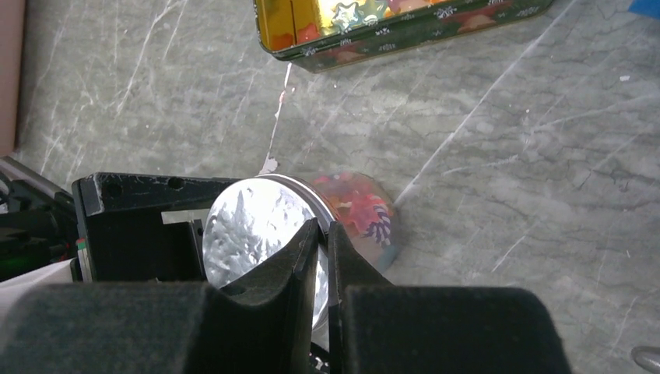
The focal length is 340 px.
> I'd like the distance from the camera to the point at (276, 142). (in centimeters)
27.9 cm
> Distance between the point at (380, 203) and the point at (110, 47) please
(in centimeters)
33.5 cm
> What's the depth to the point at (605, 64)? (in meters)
0.186 m
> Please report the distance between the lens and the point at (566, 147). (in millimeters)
197 mm
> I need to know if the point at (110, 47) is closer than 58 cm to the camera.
Yes
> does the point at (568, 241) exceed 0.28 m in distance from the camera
No
